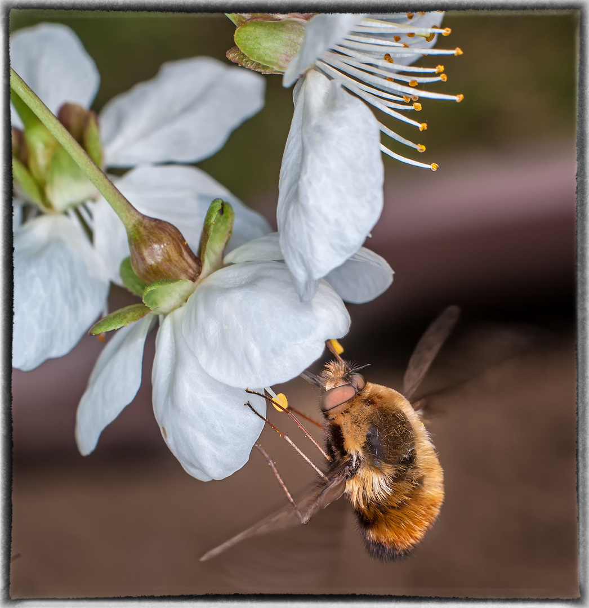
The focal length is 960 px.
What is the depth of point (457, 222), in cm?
7.9
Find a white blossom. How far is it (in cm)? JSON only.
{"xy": [126, 141], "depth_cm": 6.5}
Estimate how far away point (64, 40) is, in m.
0.062
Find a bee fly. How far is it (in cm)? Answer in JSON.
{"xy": [374, 454], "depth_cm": 5.3}
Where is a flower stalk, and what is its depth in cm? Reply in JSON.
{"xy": [139, 228], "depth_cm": 5.1}
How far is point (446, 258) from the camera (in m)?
0.076
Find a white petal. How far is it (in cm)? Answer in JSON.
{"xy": [328, 180], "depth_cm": 4.3}
